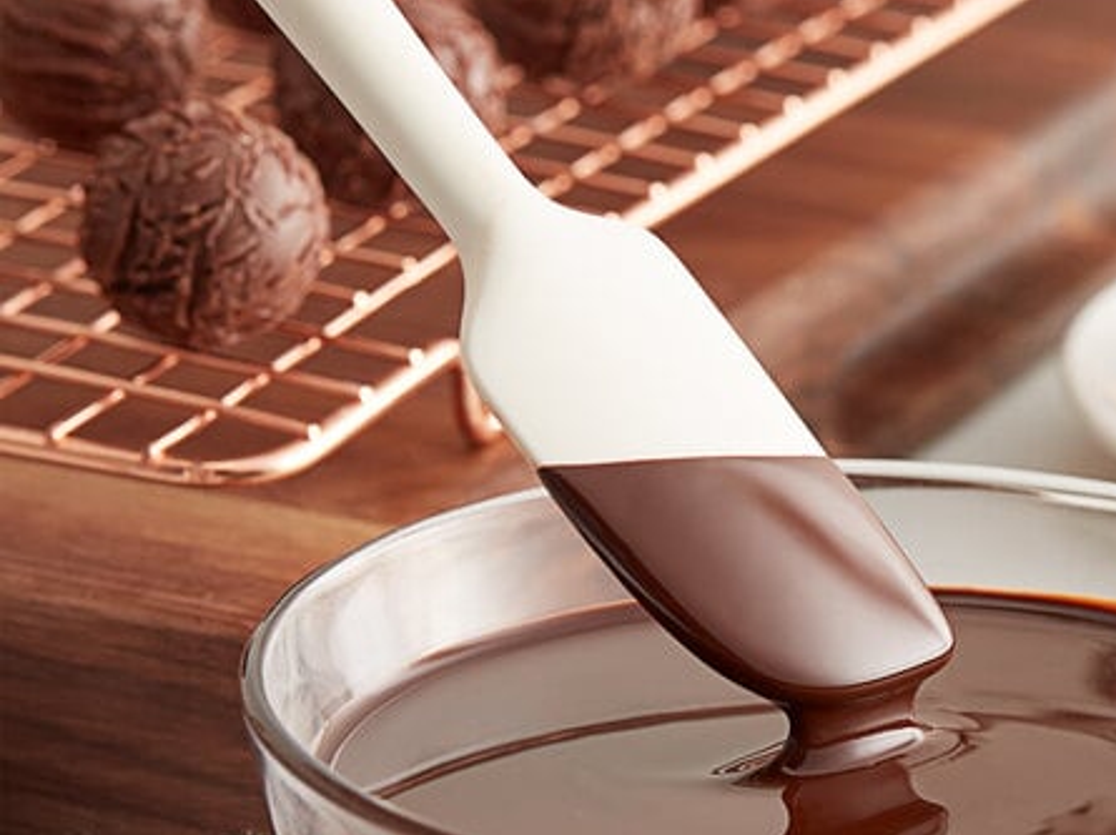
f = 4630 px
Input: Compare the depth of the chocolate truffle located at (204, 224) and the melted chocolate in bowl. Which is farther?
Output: chocolate truffle
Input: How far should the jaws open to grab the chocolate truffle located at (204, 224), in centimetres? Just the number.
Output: 3.8
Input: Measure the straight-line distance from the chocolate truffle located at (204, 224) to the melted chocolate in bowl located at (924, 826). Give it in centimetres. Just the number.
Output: 23.0
